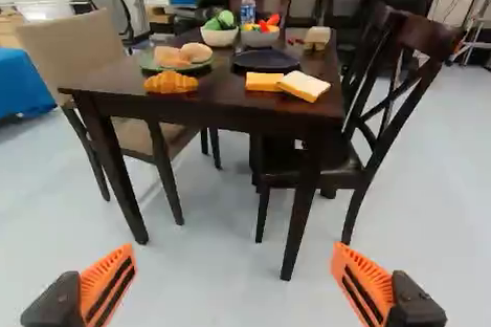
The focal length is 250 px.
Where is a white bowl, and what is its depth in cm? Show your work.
Pixel: (214, 38)
Opposite edges: (202, 37), (236, 37)
Apparent size = 236 - 202 = 34 px
Physical size ≈ 14.1 cm
Depth = focal length × physical size / apparent size = 250 × 14.1 / 34 = 103.7 cm
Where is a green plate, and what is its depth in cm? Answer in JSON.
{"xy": [146, 59], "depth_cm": 85.9}
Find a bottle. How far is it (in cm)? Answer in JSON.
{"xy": [248, 4], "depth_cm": 108.5}
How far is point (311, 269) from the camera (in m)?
1.05
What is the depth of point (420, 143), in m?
1.82
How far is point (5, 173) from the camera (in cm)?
161.4
